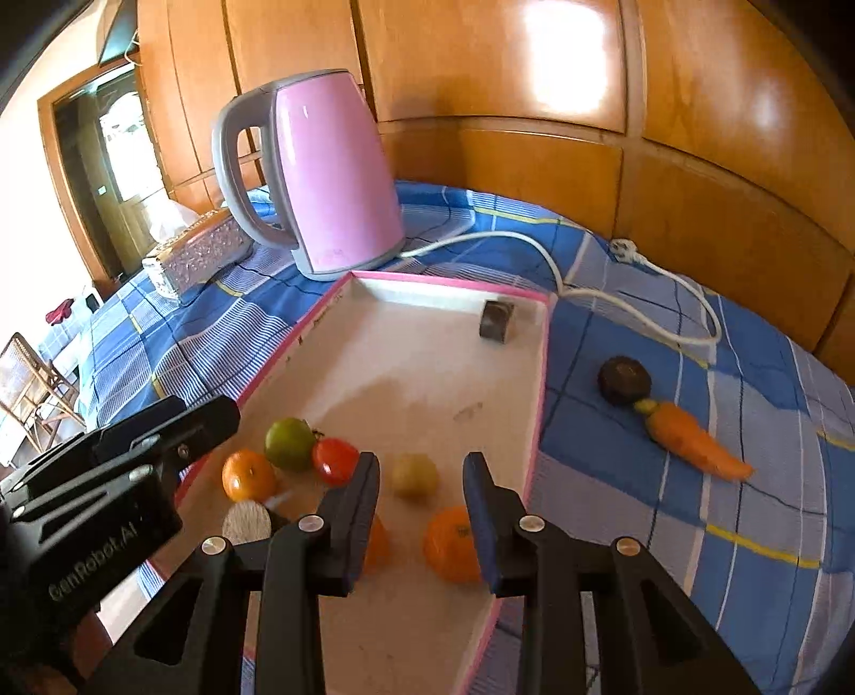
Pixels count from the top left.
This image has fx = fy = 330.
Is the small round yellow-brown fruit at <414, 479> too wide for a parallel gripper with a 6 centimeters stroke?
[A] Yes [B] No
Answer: [B]
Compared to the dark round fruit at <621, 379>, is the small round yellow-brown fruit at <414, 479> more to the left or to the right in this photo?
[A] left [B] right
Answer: [A]
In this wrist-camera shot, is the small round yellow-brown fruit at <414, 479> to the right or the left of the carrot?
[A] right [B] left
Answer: [B]
